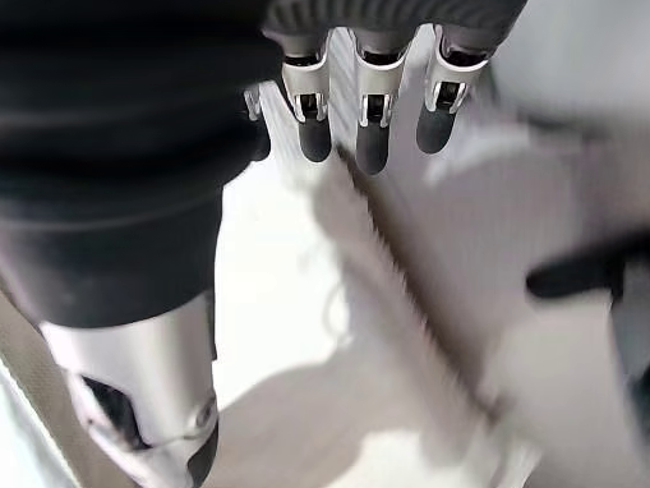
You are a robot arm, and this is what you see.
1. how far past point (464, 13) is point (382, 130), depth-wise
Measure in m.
0.103
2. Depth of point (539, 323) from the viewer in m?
0.658
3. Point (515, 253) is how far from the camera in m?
0.633
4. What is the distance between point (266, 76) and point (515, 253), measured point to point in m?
0.642
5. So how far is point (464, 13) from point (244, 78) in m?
0.048
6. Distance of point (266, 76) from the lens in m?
0.069
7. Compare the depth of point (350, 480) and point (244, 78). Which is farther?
point (350, 480)
